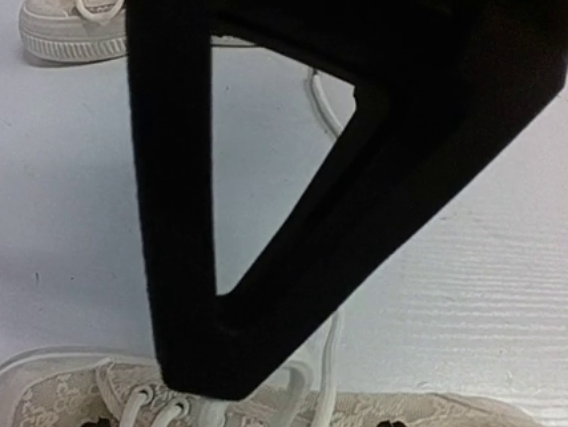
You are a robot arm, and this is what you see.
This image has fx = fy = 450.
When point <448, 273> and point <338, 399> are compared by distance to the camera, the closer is point <338, 399>.
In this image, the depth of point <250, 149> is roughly 10.9 in.
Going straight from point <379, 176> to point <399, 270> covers 7.0 in.
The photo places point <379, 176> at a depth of 2.5 in.
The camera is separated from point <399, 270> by 9.1 in.
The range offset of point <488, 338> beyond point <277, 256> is 5.4 in.
